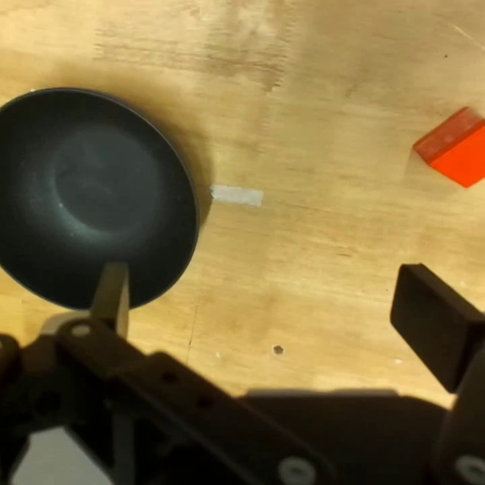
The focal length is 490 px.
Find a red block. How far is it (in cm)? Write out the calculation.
Pixel: (455, 149)
Edge pixels: (441, 124), (481, 178)
Size in the image = √((481 - 441)² + (178 - 124)²) = 67 px
Actual size ≈ 4.6 cm
Depth = focal length × actual size / size in the image = 490 × 4.6 / 67 = 33.6 cm
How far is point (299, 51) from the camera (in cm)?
34.3
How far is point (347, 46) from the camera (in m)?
0.336
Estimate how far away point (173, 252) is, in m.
0.398
